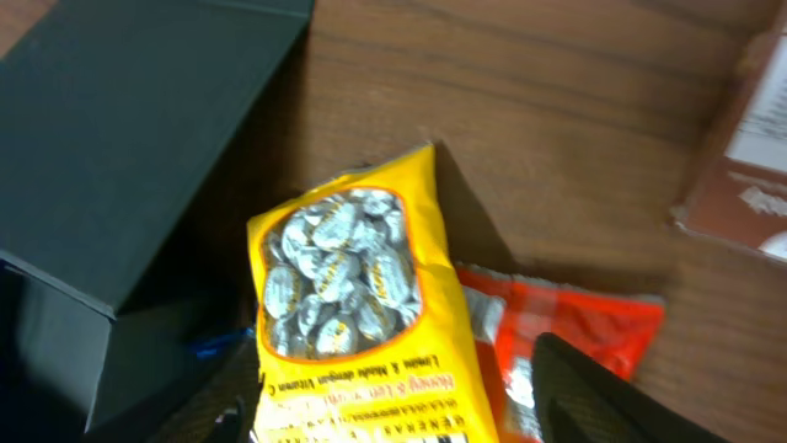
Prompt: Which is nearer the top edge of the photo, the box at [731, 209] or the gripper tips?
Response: The box at [731, 209].

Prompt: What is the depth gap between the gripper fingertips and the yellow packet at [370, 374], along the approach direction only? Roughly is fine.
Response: Approximately 6 cm.

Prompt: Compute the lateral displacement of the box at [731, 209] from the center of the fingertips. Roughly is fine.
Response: 12 cm right.

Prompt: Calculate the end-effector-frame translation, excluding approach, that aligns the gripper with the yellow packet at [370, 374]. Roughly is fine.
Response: 1 cm left; 7 cm down.

